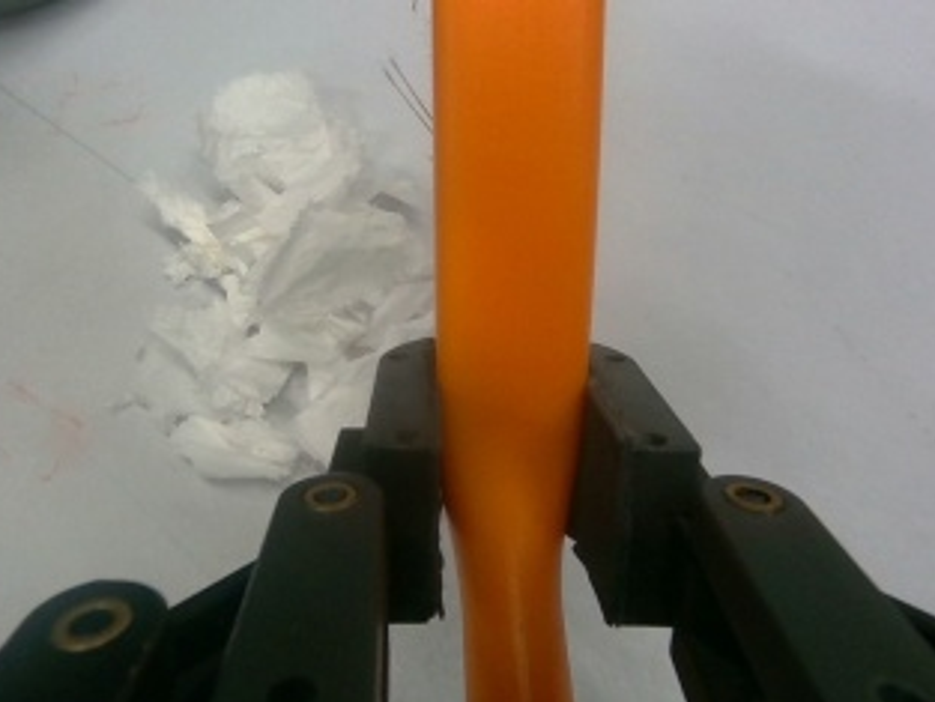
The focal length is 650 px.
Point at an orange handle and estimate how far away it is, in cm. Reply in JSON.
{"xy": [521, 225], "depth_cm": 8.3}
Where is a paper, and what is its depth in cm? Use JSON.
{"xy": [276, 300], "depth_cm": 21.1}
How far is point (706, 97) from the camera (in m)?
0.232
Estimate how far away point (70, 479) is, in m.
0.232
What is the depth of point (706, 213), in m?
0.217
